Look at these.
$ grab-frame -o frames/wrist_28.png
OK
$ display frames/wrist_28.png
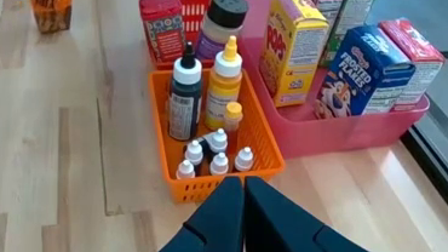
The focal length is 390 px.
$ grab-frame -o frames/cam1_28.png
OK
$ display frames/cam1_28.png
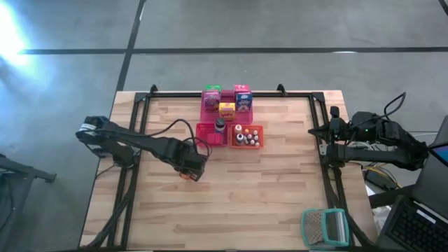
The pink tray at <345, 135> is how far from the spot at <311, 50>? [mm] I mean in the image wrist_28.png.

102 mm

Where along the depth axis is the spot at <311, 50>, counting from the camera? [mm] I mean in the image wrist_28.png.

445 mm

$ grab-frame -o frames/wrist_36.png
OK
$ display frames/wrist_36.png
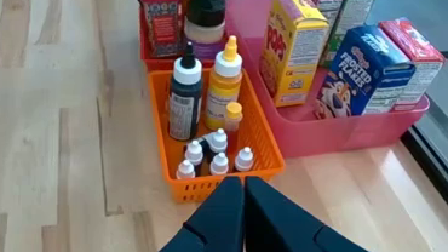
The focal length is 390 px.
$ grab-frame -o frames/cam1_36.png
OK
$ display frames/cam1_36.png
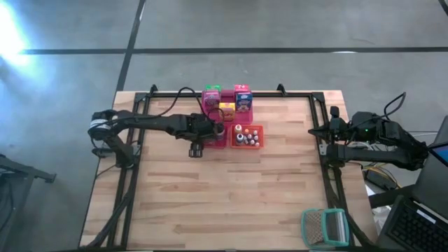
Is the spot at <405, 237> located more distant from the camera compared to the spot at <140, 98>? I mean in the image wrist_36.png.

no

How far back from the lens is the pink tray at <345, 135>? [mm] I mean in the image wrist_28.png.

441 mm

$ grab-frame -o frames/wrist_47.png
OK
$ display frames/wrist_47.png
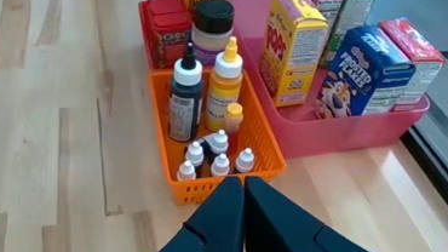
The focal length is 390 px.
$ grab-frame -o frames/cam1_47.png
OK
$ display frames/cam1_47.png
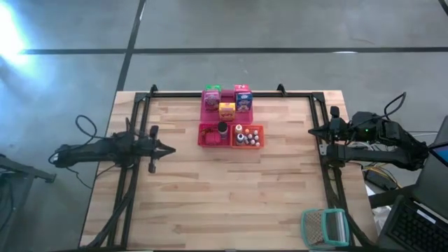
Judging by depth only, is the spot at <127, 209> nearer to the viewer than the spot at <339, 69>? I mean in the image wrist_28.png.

yes

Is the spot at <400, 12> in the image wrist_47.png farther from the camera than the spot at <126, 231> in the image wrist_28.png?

yes

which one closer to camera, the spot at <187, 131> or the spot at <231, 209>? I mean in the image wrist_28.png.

the spot at <231, 209>

